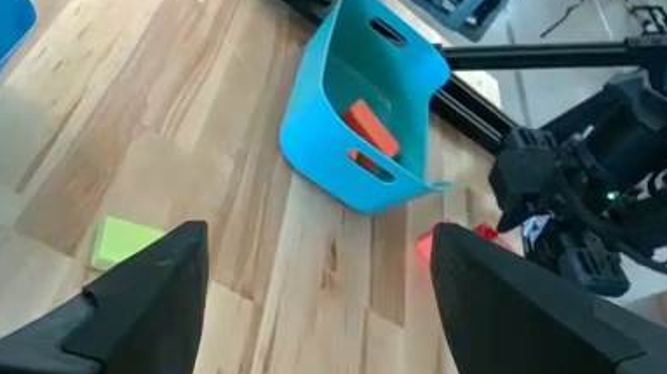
Prompt: How far into the scene is the surface at (556, 362), counting from the camera? Report lengths in cm.
Response: That's 7.3 centimetres.

Prompt: Give me the direct distance from the surface at (187, 66) to the surface at (556, 362). Report lengths in cm.
Response: 42.6 centimetres or so.

Prompt: Which is nearer to the camera, would you say: the surface at (187, 66) or the surface at (368, 20)?
Response: The surface at (187, 66) is closer.

Prompt: Find the real distance, not the image one, between the surface at (249, 199) and the surface at (352, 298). Report lengths in cm.
Response: They're about 11.4 centimetres apart.

